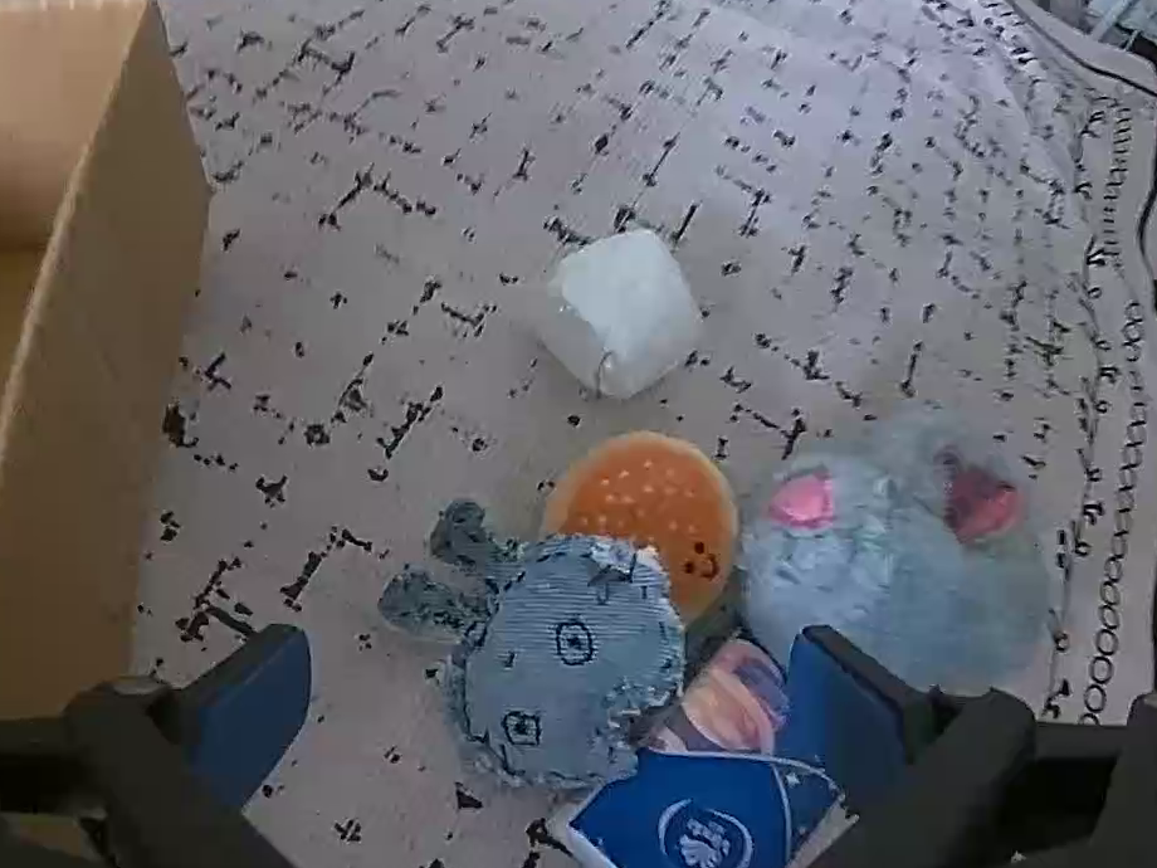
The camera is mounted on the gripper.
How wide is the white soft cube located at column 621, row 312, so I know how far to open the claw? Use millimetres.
about 45 mm
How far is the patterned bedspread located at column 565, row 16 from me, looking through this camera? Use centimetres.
about 36.6 cm
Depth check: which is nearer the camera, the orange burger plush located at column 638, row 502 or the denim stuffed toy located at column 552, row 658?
the denim stuffed toy
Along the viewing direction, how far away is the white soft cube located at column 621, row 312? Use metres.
about 0.251 m
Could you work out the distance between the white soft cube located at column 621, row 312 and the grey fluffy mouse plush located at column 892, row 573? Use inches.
about 3.9 in
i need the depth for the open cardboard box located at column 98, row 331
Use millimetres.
about 163 mm
